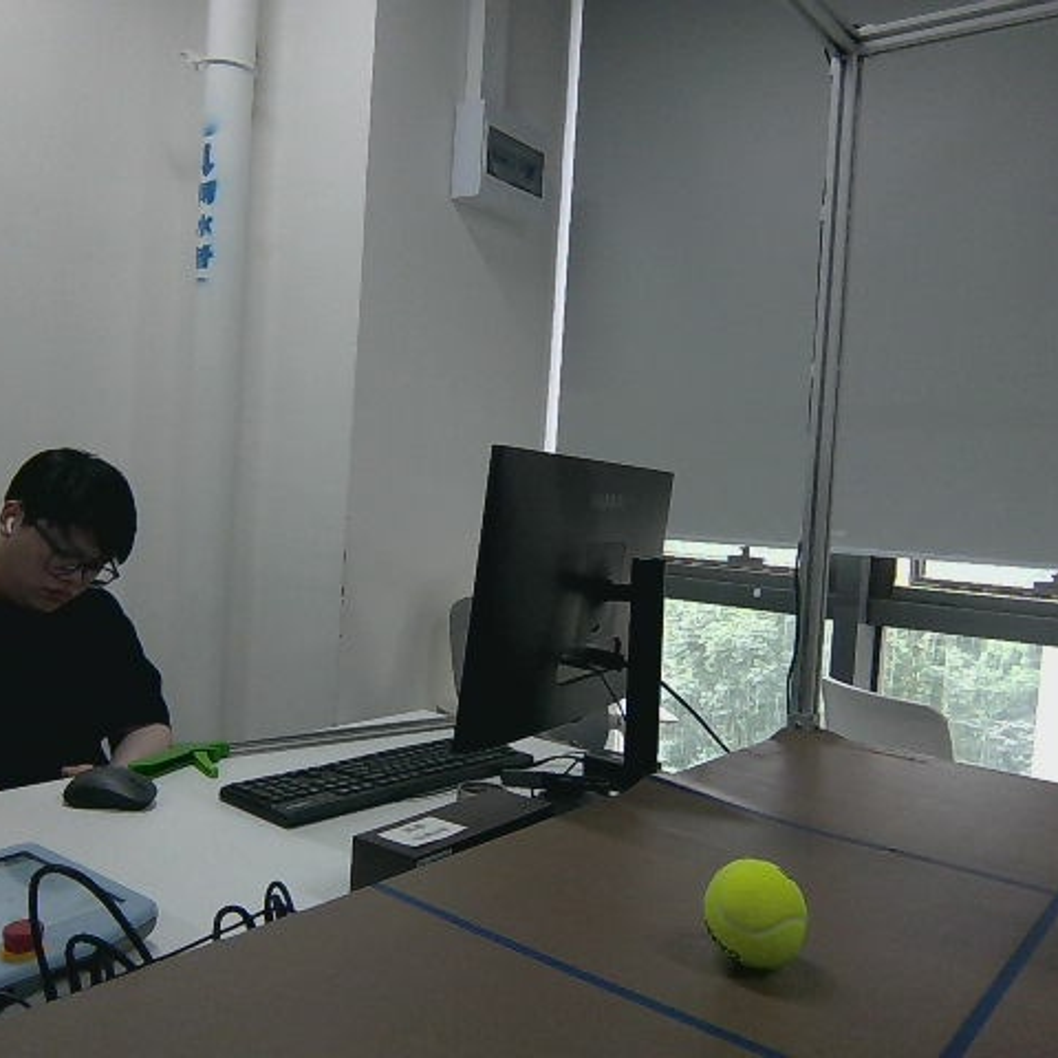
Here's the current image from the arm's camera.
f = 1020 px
How far should the jaws open to grab the ball at (752, 904) (m)?
Answer: 0.065 meters.
